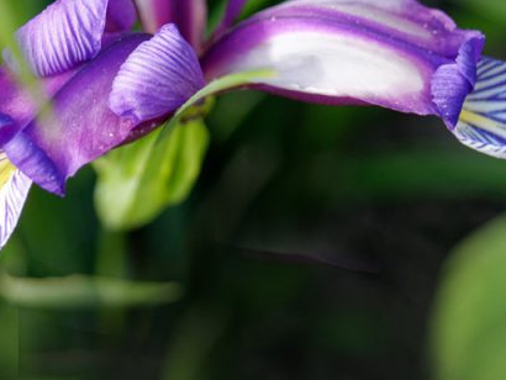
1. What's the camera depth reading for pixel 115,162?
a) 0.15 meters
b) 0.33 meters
a) 0.15 meters
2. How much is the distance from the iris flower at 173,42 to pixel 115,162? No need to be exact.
0.02 meters.
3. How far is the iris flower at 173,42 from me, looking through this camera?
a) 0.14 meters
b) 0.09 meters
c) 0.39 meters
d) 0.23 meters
a) 0.14 meters
